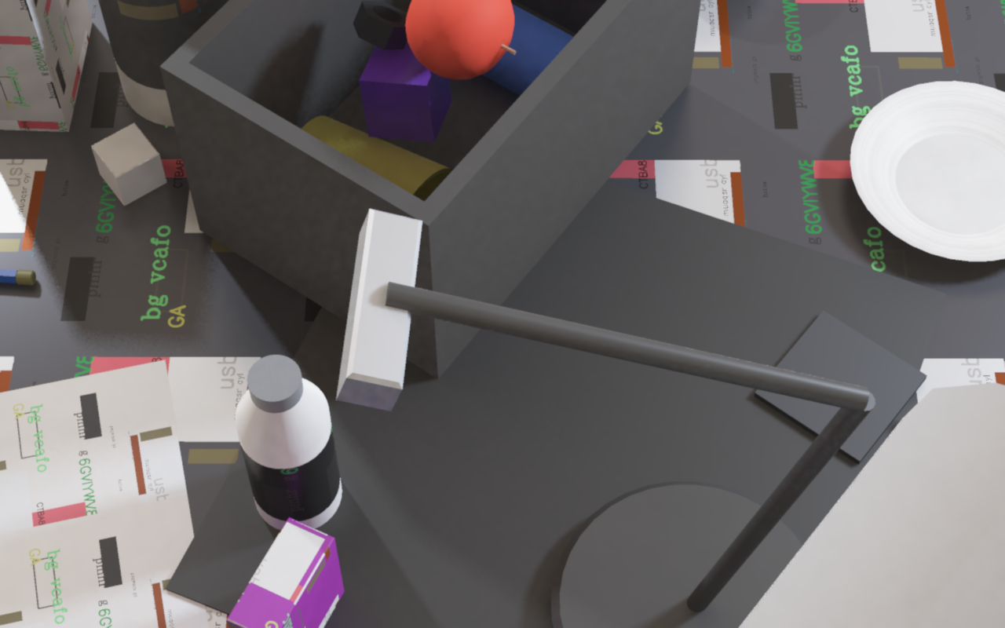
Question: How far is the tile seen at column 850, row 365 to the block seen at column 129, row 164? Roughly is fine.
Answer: 0.49 meters

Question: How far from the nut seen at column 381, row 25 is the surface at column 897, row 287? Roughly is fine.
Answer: 0.38 meters

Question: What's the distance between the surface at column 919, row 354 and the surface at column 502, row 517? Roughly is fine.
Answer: 0.29 meters

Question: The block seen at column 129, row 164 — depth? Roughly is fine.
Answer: 1.24 meters

